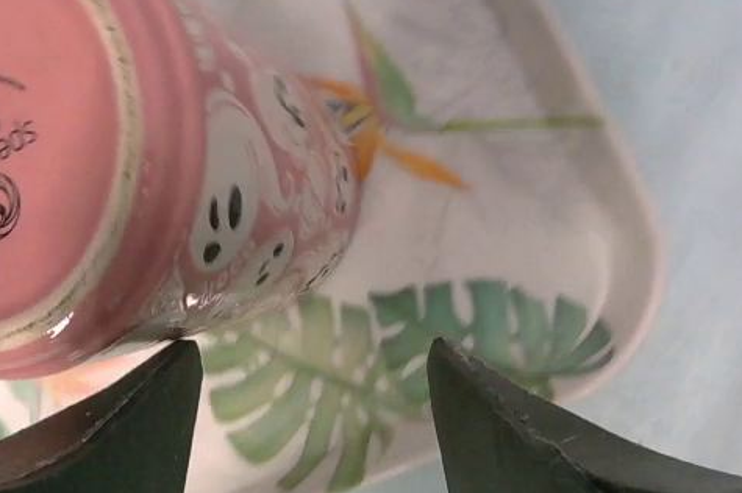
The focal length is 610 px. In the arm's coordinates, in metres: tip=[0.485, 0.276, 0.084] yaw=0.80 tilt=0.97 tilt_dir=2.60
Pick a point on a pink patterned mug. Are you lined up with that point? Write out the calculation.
Pink patterned mug: pixel (58, 172)
Going straight down, the gripper lands at: (369, 341)
Offset right in the picture ≈ -0.020 m
Offset up in the picture ≈ 0.032 m
Picture right, in the arm's axes = (cos(yaw), sin(yaw)) = (cos(0.80), sin(0.80)) = (0.697, 0.717)
Picture up, in the arm's axes = (-sin(yaw), cos(yaw)) = (-0.717, 0.697)
Move = offset right * picture right + offset up * picture up = -0.020 * (0.697, 0.717) + 0.032 * (-0.717, 0.697) = (-0.037, 0.008) m
Target = tip + move = (0.485, 0.276) + (-0.037, 0.008) = (0.448, 0.284) m
Distance to move = sqrt((-0.037)^2 + 0.008^2) = 0.038 m
Lined up (within 0.02 m)? 0.038 >= 0.02, so no
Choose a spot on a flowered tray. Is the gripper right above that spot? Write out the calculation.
Flowered tray: pixel (506, 241)
Going straight down, the gripper lands at: (369, 341)
Offset right in the picture ≈ 0.044 m
Offset up in the picture ≈ 0.032 m
Picture right, in the arm's axes = (cos(yaw), sin(yaw)) = (cos(0.80), sin(0.80)) = (0.697, 0.717)
Picture up, in the arm's axes = (-sin(yaw), cos(yaw)) = (-0.717, 0.697)
Move = offset right * picture right + offset up * picture up = 0.044 * (0.697, 0.717) + 0.032 * (-0.717, 0.697) = (0.008, 0.054) m
Target = tip + move = (0.485, 0.276) + (0.008, 0.054) = (0.493, 0.330) m
Distance to move = sqrt(0.008^2 + 0.054^2) = 0.055 m
Lined up (within 0.02 m)? 0.055 >= 0.02, so no
